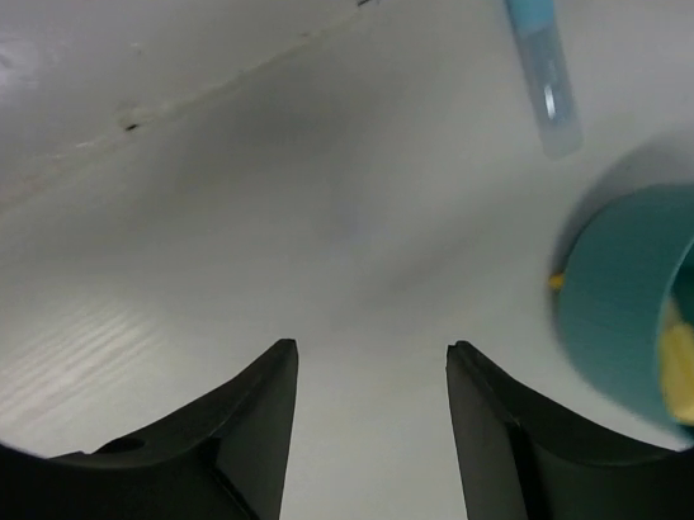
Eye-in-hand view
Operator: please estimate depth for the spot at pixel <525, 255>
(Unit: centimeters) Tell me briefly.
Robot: Roughly 31 centimeters from the viewpoint.
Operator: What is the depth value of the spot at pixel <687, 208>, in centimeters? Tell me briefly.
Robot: 24 centimeters or so.
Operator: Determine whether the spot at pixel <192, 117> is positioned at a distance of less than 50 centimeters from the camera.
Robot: Yes
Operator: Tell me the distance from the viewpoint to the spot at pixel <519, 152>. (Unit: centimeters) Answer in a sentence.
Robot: I'd estimate 29 centimeters.
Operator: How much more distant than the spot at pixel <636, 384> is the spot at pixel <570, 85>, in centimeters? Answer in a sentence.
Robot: The spot at pixel <570, 85> is 6 centimeters farther back.
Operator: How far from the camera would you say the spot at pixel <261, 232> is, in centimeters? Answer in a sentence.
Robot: The camera is 26 centimeters from the spot at pixel <261, 232>.
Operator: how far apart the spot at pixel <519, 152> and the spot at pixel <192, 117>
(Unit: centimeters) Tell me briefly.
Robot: Roughly 18 centimeters.
